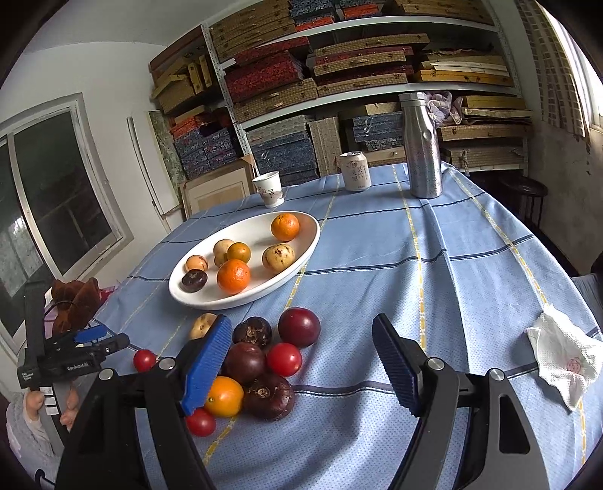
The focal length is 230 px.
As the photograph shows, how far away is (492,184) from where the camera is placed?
3.401 ft

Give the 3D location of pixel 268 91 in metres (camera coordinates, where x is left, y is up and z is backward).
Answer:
(0.204, 0.976, -1.108)

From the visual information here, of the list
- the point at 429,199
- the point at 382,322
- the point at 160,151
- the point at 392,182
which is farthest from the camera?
the point at 160,151

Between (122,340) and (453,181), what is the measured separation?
0.645 metres

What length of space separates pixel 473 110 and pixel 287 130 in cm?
112.8

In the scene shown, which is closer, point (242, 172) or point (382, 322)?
point (382, 322)

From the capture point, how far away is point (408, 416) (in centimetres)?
12.4

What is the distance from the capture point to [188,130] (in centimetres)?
142.3

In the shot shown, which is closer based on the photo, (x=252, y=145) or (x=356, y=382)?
(x=356, y=382)

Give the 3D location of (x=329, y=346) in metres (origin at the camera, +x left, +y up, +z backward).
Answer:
(-0.025, -0.083, -0.203)

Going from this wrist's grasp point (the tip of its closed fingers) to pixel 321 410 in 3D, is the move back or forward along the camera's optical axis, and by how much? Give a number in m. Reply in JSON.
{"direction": "forward", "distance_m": 0.021}

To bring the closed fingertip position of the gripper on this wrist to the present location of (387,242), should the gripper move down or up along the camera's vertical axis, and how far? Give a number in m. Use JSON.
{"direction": "up", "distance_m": 0.057}

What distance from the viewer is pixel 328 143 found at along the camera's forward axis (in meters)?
1.286

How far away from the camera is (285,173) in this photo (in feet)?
4.717

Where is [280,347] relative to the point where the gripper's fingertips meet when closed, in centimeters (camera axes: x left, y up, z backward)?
(2.0, -4.1, -6.0)

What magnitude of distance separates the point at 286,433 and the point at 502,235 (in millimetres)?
345

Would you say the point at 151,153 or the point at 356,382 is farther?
the point at 151,153

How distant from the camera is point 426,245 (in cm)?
28.1

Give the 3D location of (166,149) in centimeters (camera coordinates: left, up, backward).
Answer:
(105.1, 82.6, -141.7)

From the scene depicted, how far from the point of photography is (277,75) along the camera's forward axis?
984mm

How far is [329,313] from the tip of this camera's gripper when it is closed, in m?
0.116

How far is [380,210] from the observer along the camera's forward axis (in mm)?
407

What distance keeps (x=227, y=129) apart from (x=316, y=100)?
654 millimetres

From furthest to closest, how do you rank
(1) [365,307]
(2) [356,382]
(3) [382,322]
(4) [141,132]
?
(4) [141,132]
(1) [365,307]
(2) [356,382]
(3) [382,322]

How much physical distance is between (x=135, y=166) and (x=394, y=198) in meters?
1.625

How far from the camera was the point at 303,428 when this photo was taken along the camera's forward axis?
140 mm

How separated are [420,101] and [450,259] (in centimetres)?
28.8
